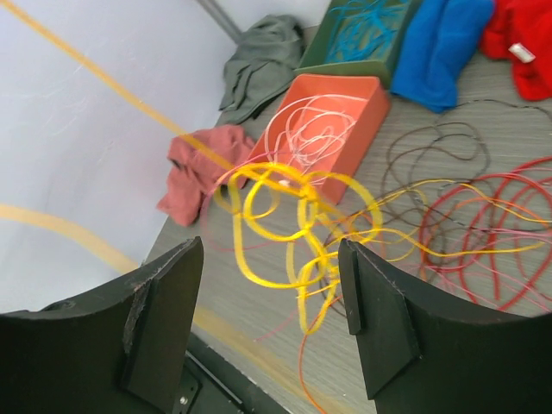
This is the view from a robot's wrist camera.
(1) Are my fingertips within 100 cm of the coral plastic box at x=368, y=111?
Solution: Yes.
